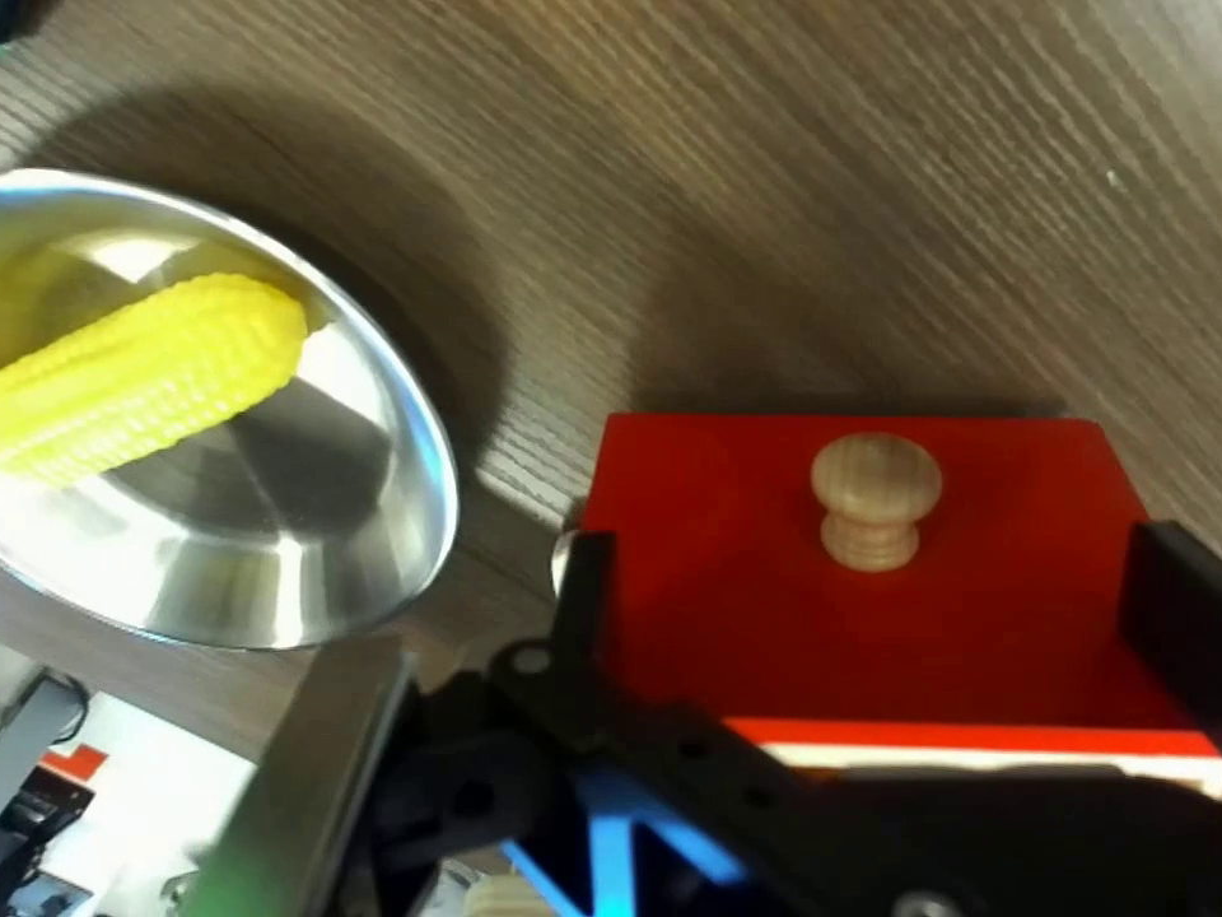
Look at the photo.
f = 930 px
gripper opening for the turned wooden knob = 2.1 cm
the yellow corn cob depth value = 20.3 cm
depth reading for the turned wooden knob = 17.3 cm
